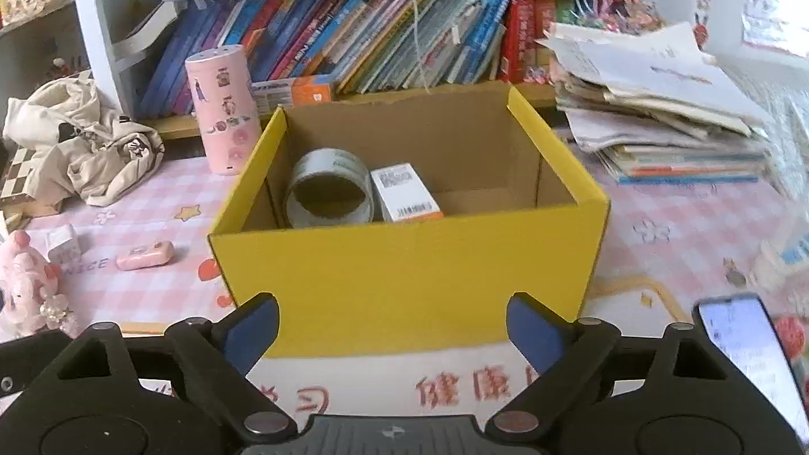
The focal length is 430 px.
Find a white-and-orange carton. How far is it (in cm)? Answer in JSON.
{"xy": [405, 191], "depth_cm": 37.5}
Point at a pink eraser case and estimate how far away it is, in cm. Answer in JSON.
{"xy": [144, 256], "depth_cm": 38.5}
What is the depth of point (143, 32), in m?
0.544
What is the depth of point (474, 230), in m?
0.234
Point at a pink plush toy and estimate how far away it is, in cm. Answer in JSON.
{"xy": [27, 279], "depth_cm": 29.2}
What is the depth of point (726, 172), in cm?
43.6
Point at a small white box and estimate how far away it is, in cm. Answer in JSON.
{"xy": [63, 243], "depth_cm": 39.5}
